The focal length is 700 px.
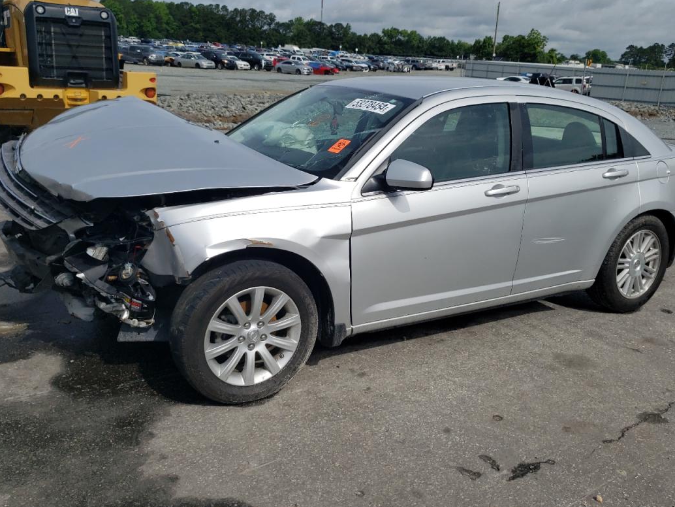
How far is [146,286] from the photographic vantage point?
355 centimetres

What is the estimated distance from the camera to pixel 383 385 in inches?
159

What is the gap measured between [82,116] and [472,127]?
8.89 feet

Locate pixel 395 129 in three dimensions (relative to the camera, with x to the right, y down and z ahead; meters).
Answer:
(0.34, -0.73, 4.10)

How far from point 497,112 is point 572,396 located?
1835 millimetres

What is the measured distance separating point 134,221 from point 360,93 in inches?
69.9

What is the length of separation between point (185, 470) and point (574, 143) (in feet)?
11.1

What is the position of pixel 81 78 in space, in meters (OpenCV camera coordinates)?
(-3.78, -2.59, 10.28)

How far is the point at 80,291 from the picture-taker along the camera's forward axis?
3776 mm

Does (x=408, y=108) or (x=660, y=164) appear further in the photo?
(x=660, y=164)

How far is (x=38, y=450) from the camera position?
10.7 ft

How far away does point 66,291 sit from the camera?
3783mm

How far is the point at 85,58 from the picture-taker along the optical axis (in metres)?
10.3

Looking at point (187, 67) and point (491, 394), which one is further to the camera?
point (187, 67)

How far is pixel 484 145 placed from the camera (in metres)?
4.43

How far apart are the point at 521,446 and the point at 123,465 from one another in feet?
6.22

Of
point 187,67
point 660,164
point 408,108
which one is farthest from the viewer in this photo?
point 187,67

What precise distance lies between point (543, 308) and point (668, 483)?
7.57 feet

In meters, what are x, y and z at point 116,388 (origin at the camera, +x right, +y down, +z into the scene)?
(-1.21, 0.74, 3.86)

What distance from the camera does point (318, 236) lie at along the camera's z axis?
12.2 feet

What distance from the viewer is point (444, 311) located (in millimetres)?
4363

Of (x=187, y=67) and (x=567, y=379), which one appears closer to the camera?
(x=567, y=379)

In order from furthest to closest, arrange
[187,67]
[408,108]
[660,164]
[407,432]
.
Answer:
1. [187,67]
2. [660,164]
3. [408,108]
4. [407,432]
